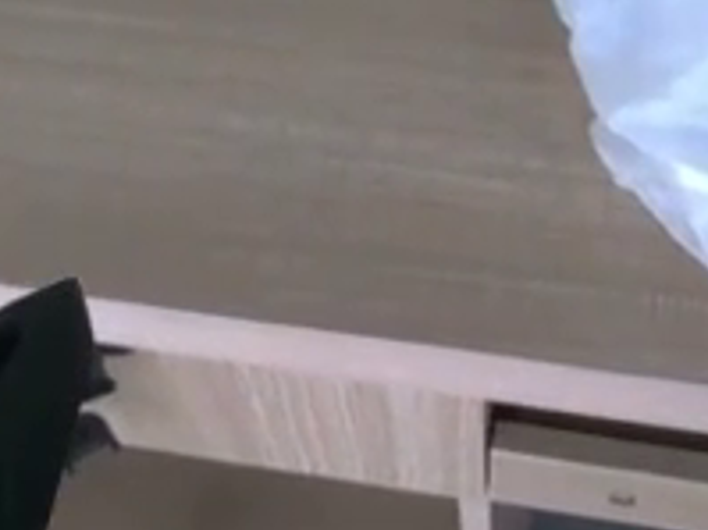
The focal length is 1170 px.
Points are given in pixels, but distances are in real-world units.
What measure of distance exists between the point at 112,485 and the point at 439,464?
394mm

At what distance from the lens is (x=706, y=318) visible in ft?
1.219

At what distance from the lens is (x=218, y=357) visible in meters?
0.404

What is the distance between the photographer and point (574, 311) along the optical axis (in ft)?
1.236

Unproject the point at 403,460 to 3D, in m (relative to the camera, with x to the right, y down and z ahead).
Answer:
(0.022, 0.084, 0.484)

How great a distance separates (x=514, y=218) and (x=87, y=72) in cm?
17.8

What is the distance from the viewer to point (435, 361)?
377mm

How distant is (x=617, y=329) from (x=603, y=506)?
0.503ft

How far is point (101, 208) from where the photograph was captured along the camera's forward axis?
1.376ft

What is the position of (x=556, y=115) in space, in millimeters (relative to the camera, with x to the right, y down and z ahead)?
(75, -54, 428)

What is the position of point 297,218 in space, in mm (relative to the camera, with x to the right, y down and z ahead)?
(-19, -15, 409)

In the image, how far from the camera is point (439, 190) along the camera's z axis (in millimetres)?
411

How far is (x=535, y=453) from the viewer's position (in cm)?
46.0

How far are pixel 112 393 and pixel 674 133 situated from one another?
0.255 m

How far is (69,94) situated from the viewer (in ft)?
1.488

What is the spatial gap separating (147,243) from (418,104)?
0.112m

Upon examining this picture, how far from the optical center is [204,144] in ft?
1.419
